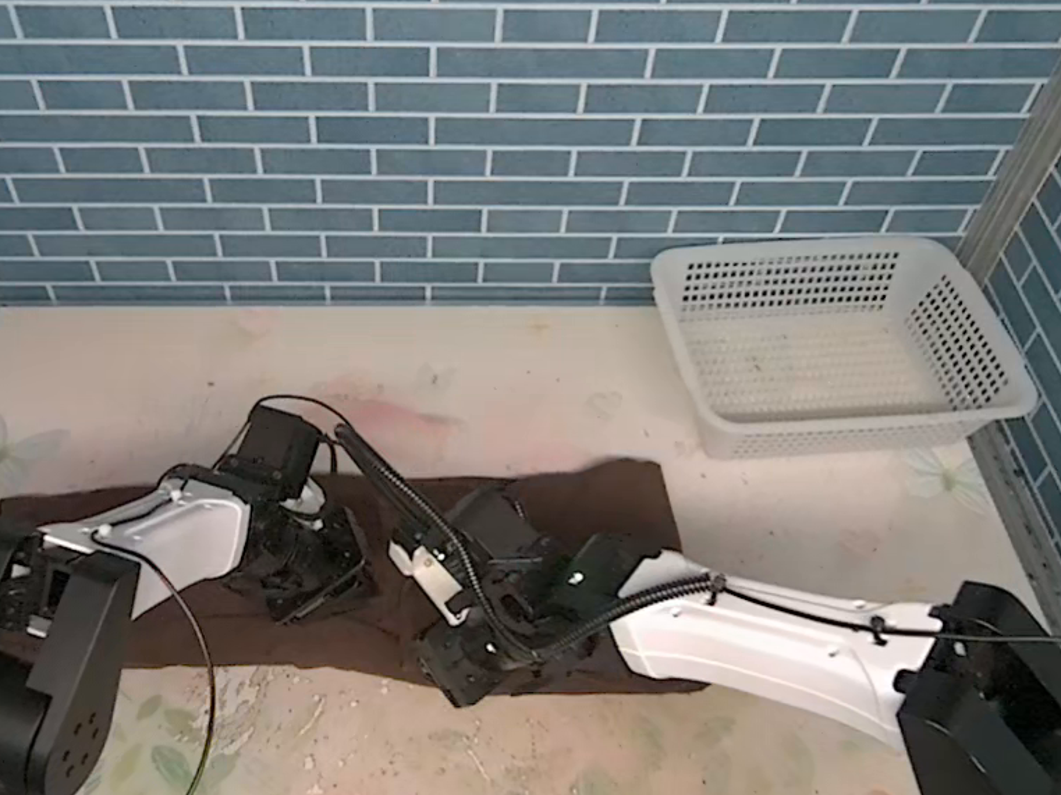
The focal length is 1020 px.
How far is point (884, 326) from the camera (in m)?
1.214
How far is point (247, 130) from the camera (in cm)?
107.9
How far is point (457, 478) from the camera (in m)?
1.116
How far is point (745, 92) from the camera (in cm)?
104.7
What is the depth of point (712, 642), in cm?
56.6
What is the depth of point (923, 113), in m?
1.070
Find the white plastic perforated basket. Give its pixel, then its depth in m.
(799, 347), 1.200 m
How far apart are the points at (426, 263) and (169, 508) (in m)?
0.638
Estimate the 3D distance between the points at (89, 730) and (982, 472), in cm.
97.0
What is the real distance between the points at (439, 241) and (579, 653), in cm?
67.1
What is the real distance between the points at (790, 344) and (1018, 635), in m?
0.745
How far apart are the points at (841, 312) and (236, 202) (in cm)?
71.7
